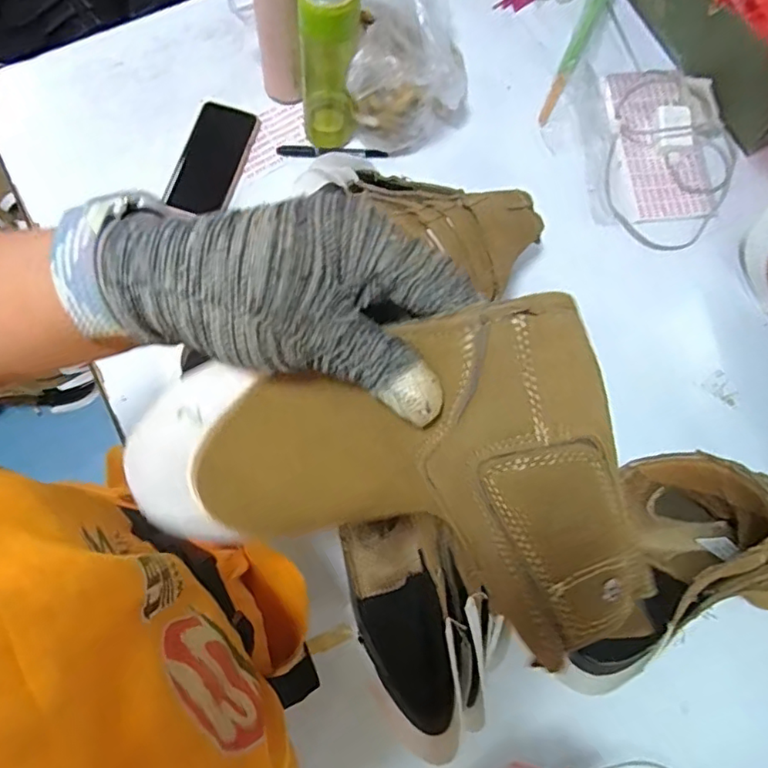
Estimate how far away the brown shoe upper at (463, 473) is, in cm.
26.4
